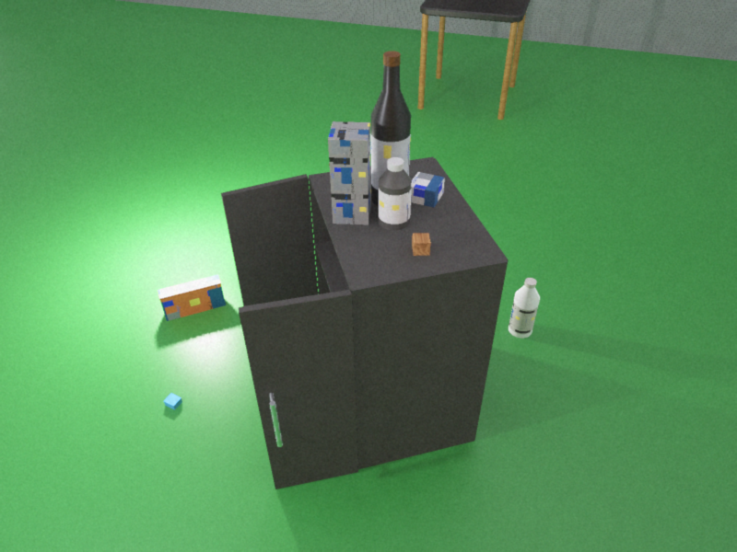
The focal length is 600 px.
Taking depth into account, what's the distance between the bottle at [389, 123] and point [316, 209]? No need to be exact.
0.3 m

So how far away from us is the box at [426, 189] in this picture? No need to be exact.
1.2 m

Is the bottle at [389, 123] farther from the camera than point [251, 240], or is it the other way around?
Point [251, 240]

